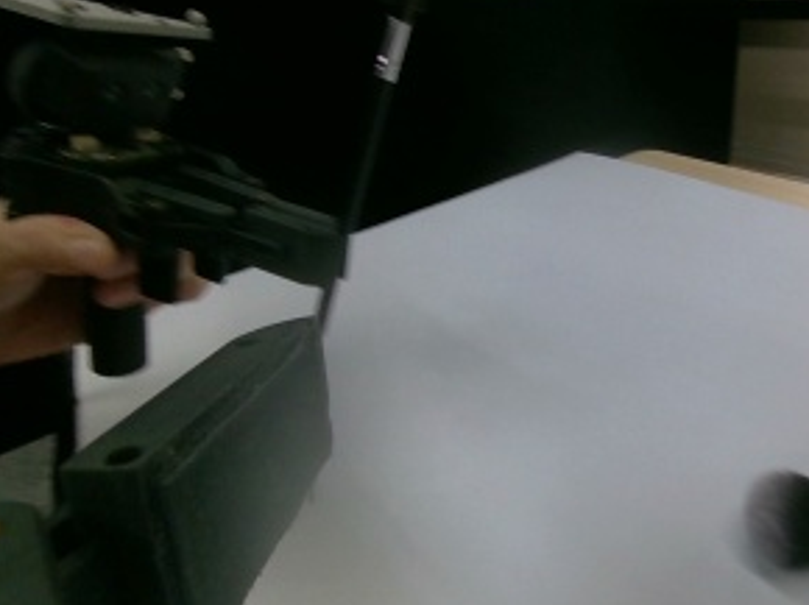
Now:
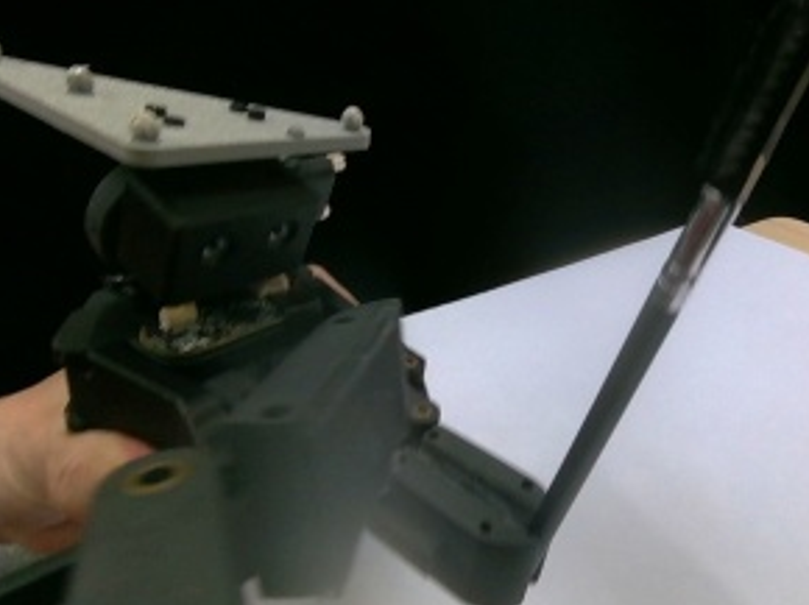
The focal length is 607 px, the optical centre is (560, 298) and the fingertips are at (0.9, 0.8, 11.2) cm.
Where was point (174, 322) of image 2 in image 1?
[84, 146]
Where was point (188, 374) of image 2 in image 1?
[103, 171]
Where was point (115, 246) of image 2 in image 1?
[40, 87]
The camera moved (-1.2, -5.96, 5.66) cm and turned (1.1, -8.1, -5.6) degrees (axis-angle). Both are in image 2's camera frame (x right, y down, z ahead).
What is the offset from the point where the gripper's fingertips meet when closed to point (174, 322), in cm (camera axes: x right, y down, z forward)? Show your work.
In image 1: (84, 146)
Lens distortion: small
With the camera's turn undone = (84, 146) rotated by (-1.1, 8.1, 5.6) degrees = (226, 134)
Parallax in y = 134 − 322 = -188 px
Pixels from centre = 134 − 298 = -164 px
Depth = (focal length × move down − pixels from centre × move ahead) ÷ parallax = (607 × (-5.96) − (-164) × 5.66) ÷ (-188) = (-3617.72 − (-928.24)) ÷ (-188) = -2689.48 ÷ (-188) = 14.3 cm
Right of the camera = (x − centre x) × depth ÷ focal length = (174 − 560) × 14.3 ÷ 607 = -9.1 cm
Down from the camera = (y − centre y) × depth ÷ focal length = (322 − 298) × 14.3 ÷ 607 = 0.6 cm
Offset = (right, down, depth) − fingertips = (-9.1, 0.6, 14.3) − (0.9, 0.8, 11.2) = (-10.0, -0.2, 3.1) cm
Between the fingers? no
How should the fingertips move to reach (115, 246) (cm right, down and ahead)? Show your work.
In image 1: (40, 87)
Lens distortion: small
With the camera's turn undone = (40, 87) rotated by (-1.1, 8.1, 5.6) degrees = (195, 79)
Parallax in y = 79 − 246 = -167 px
Pixels from centre = 79 − 298 = -219 px
Depth = (focal length × move down − pixels from centre × move ahead) ÷ parallax = (607 × (-5.96) − (-219) × 5.66) ÷ (-167) = (-3617.72 − (-1239.54)) ÷ (-167) = -2378.18 ÷ (-167) = 14.2 cm
Right of the camera = (x − centre x) × depth ÷ focal length = (115 − 560) × 14.2 ÷ 607 = -10.4 cm
Down from the camera = (y − centre y) × depth ÷ focal length = (246 − 298) × 14.2 ÷ 607 = -1.2 cm
Offset = (right, down, depth) − fingertips = (-10.4, -1.2, 14.2) − (0.9, 0.8, 11.2) = (-11.3, -2.0, 3.0) cm
Between the fingers? no
